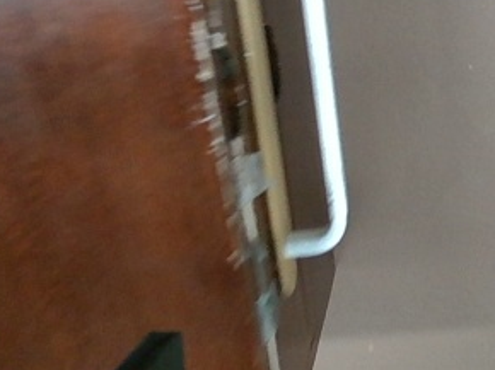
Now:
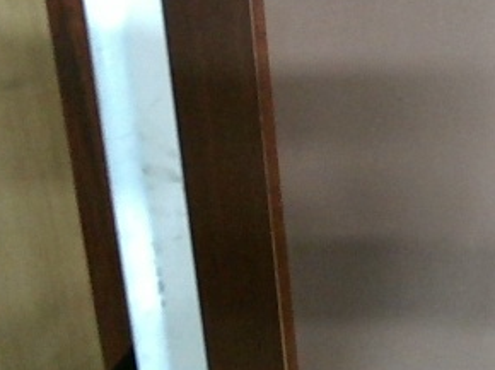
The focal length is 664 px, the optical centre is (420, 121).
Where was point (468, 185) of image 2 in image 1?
[429, 56]
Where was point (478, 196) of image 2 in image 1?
[435, 63]
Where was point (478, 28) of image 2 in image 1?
out of view
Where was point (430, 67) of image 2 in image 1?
out of view
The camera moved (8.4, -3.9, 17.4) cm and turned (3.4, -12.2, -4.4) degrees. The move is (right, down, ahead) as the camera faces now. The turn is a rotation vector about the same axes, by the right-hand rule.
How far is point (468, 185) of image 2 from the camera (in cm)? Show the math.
Match in image 1: (429, 56)
Lens distortion: small
With the camera's turn undone = (429, 56) rotated by (-3.4, 12.2, 4.4) degrees = (576, 101)
Parallax in x = 576 − 468 = 108 px
Pixels from centre = 576 − 420 = 156 px
Depth = (focal length × move right − pixels from centre × move ahead) / parallax = (664 × 8.4 − 156 × 17.4) / 108 = (5577.6 − 2714.4) / 108 = 2863.2 / 108 = 26.5 cm
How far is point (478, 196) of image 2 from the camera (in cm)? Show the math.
Match in image 1: (435, 63)
Lens distortion: small
With the camera's turn undone = (435, 63) rotated by (-3.4, 12.2, 4.4) degrees = (582, 108)
Parallax in x = 582 − 478 = 104 px
Pixels from centre = 582 − 420 = 162 px
Depth = (focal length × move right − pixels from centre × move ahead) / parallax = (664 × 8.4 − 162 × 17.4) / 104 = (5577.6 − 2818.8) / 104 = 2758.8 / 104 = 26.5 cm
